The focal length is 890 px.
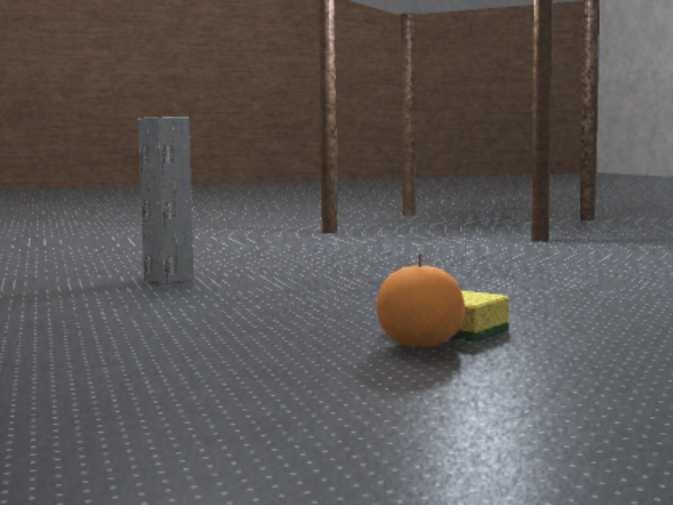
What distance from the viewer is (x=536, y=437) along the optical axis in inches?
20.14

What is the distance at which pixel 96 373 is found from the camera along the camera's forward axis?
0.661 m

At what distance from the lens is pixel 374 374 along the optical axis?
64.8cm

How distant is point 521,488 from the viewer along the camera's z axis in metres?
0.439

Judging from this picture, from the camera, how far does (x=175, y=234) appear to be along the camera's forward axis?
1.066 metres

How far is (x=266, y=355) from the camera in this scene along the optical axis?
70.8cm

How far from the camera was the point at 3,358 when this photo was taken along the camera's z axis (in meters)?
0.708

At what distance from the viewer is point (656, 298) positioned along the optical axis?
3.063 feet
